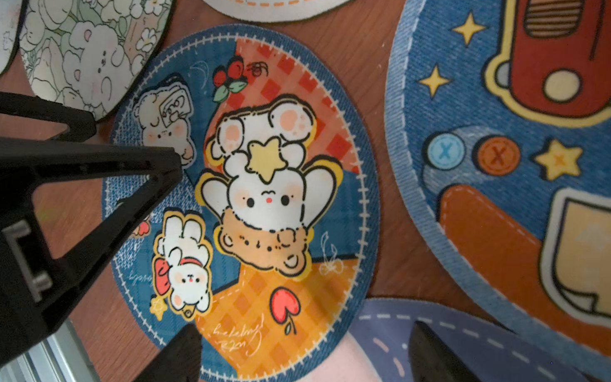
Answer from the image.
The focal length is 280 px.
Do you think pixel (x=545, y=53) or the denim-blue bear coaster seen at (x=261, y=194) is closer to the camera?
pixel (x=545, y=53)
Do you think pixel (x=260, y=48) or pixel (x=502, y=126) is closer to the camera?
pixel (x=502, y=126)
Do you think pixel (x=237, y=265) or pixel (x=399, y=192) is closer to the camera?
pixel (x=399, y=192)
Do you think pixel (x=226, y=6) or pixel (x=95, y=305) is closer to the camera?
pixel (x=226, y=6)
